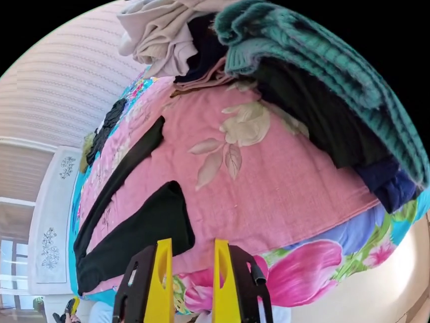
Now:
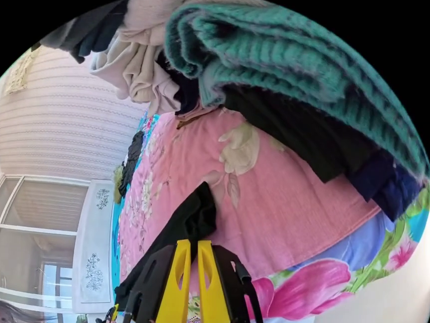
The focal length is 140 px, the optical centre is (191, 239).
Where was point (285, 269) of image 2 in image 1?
[281, 248]
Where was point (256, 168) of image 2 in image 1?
[263, 143]
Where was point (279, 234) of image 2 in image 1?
[280, 211]
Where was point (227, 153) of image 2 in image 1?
[230, 125]
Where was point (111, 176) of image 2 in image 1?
[80, 143]
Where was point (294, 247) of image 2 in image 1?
[295, 225]
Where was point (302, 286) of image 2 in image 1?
[297, 265]
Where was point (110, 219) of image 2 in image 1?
[72, 190]
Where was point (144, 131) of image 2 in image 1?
[128, 99]
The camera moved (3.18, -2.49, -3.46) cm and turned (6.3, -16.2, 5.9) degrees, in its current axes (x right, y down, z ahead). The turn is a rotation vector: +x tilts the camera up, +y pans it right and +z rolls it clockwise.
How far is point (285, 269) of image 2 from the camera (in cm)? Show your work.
Same point in image 1: (281, 248)
Lens distortion: too large to triangulate
Estimated depth ≈ 14.5 cm
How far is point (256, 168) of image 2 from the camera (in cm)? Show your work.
Same point in image 1: (263, 143)
Lens distortion: too large to triangulate
Estimated depth ≈ 15.9 cm
